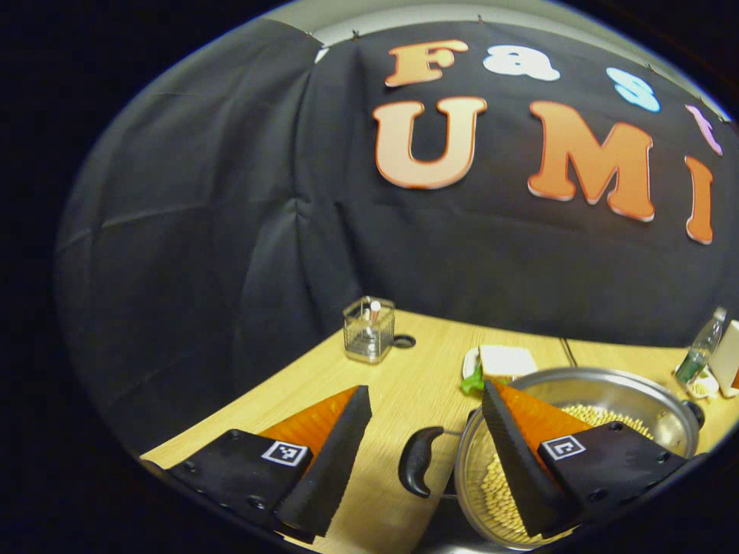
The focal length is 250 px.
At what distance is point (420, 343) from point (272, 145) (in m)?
0.759

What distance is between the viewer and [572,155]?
0.348 metres

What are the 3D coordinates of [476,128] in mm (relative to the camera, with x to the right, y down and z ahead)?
(232, -407, 445)

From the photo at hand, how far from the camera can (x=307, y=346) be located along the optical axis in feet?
2.693

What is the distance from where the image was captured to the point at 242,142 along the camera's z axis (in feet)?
1.770

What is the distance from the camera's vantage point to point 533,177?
0.423m

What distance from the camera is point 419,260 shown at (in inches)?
25.61

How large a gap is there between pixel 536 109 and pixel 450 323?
26.24 inches

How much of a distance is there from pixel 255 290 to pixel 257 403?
427 millimetres

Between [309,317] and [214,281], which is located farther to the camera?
[309,317]

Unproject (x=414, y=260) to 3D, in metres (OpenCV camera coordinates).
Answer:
(0.121, -0.051, 0.658)

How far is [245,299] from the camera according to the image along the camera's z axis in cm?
64.9

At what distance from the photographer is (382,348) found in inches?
17.59

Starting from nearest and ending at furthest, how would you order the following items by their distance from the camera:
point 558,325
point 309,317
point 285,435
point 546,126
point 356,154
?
point 285,435, point 546,126, point 558,325, point 356,154, point 309,317

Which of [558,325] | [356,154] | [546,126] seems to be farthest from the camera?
[356,154]

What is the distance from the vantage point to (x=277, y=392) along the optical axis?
34.9cm

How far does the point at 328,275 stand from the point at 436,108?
64.0 centimetres

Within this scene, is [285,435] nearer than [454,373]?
Yes

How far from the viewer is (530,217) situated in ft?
1.527

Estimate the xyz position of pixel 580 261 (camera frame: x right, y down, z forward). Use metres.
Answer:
(0.493, -0.046, 0.425)

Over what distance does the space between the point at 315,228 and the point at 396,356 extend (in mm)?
487

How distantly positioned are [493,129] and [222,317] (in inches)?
34.84

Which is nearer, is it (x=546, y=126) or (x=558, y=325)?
(x=546, y=126)
